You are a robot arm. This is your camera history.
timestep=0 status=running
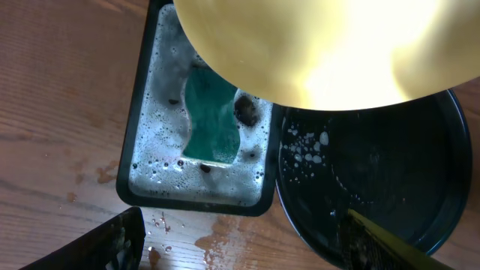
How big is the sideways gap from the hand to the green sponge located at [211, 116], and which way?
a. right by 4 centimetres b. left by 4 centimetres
b.
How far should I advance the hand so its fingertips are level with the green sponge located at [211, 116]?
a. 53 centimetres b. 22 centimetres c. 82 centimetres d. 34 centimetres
b.
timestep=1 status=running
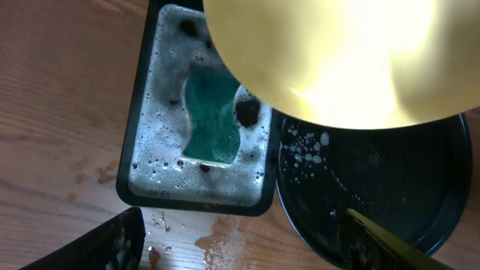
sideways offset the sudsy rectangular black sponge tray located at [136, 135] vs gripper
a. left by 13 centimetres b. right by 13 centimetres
a.
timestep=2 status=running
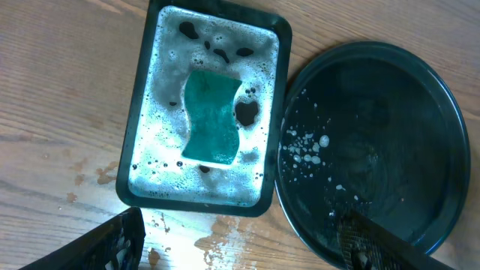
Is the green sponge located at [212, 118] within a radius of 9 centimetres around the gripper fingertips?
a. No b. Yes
a.
